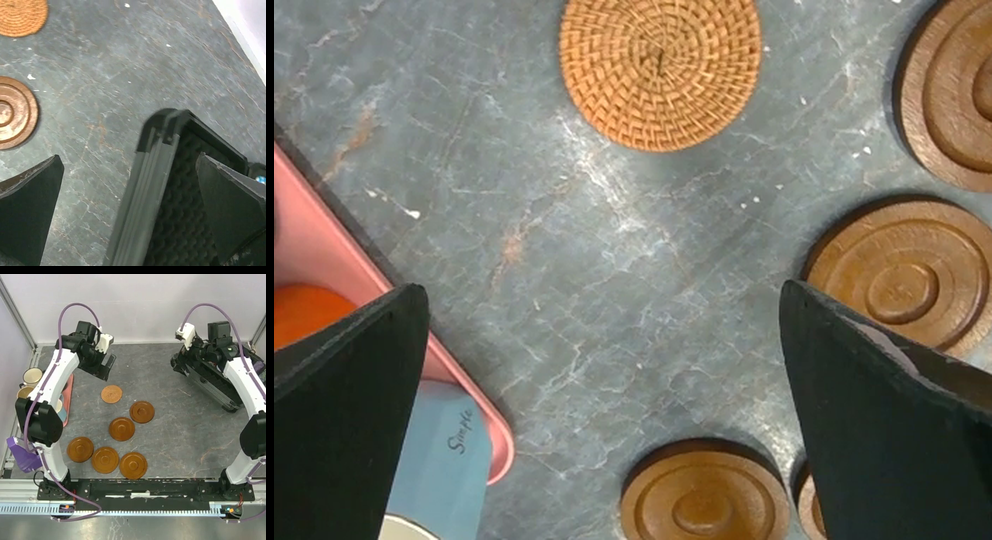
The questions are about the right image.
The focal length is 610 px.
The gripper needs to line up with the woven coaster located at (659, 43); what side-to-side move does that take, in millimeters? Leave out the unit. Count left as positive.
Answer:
-28
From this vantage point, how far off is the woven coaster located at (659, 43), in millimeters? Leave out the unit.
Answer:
290
